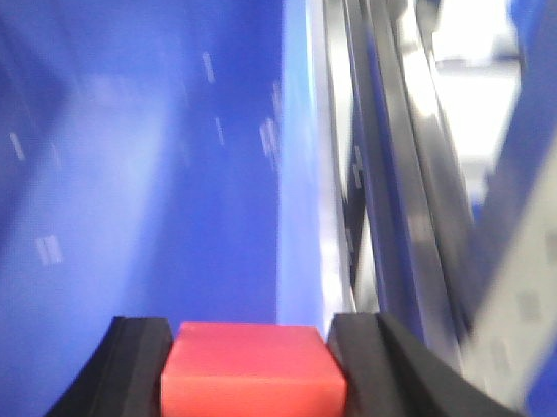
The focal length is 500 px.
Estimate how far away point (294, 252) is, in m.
0.224
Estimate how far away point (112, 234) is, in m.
0.447
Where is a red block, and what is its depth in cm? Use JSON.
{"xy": [254, 393], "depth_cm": 9.0}
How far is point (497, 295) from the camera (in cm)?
30.4
